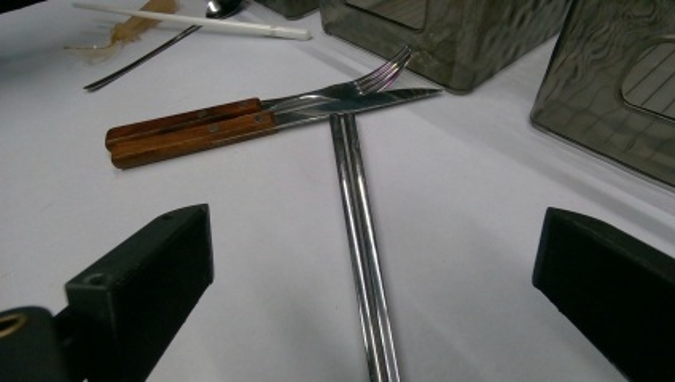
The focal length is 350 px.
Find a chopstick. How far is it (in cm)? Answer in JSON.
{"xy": [376, 325], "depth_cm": 13.1}
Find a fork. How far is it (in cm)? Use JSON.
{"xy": [373, 83], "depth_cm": 23.1}
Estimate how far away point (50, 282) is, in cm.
15.9
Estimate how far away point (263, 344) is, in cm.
13.0
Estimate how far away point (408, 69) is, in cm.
24.4
